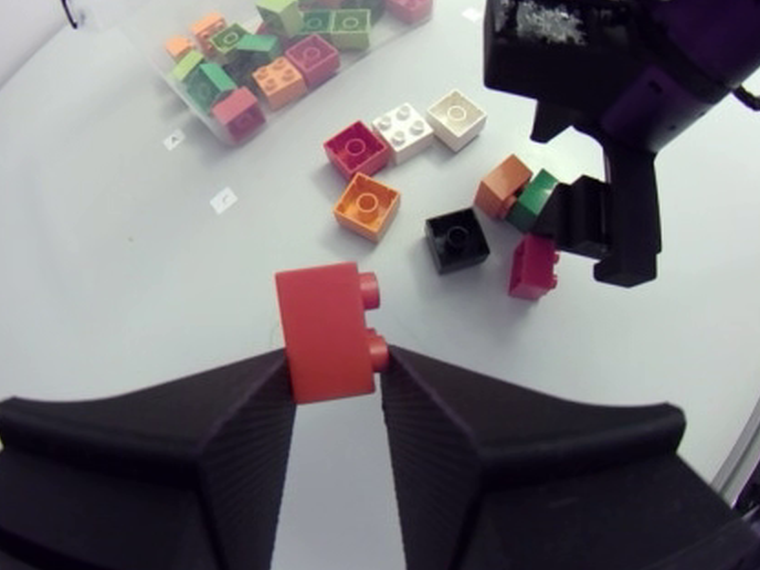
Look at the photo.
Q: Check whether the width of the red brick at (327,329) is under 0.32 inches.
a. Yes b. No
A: b. No
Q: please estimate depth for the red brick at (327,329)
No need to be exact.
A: 4 inches.
